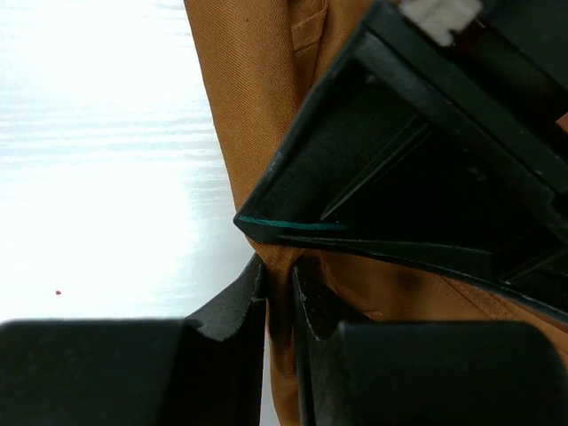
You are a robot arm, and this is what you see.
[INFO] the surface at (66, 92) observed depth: 13.2 cm
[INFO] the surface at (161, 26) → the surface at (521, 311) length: 19.9 cm
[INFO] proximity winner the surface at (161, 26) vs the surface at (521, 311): the surface at (161, 26)
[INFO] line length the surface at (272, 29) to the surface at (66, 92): 8.2 cm
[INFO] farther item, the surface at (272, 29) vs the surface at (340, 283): the surface at (340, 283)
